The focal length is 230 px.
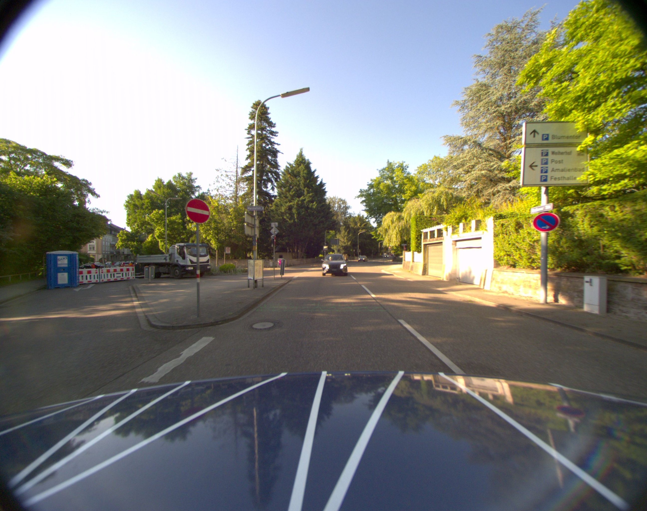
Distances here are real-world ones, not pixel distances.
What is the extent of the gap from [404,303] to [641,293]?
211 inches

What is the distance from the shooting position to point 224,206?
31.4 m

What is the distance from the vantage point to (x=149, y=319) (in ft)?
20.3

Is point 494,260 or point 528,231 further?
point 494,260

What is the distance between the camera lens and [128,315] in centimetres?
695

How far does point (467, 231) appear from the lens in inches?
471

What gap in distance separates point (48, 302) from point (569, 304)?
63.7ft

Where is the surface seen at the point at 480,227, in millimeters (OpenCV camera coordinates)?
(7506, -1449, 10977)

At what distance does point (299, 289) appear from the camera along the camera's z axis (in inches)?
432

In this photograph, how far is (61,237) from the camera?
1980cm

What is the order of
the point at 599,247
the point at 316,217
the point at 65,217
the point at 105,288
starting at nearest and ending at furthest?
the point at 599,247, the point at 105,288, the point at 65,217, the point at 316,217

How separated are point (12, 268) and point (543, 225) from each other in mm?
35622

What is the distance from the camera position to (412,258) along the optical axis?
19.4 m

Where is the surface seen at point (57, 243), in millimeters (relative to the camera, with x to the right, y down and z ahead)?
(-23183, -1221, 19732)

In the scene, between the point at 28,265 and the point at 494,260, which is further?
the point at 28,265

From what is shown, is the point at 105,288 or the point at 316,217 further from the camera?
the point at 316,217

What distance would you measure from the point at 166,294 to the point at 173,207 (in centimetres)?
4164

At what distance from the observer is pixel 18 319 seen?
688cm

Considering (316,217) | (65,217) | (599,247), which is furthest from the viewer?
(316,217)

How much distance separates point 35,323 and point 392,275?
1835 centimetres

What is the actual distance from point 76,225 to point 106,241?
79.1 m

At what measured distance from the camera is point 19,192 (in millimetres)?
17356

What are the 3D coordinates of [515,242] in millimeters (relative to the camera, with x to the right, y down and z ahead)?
(7370, -587, 8793)
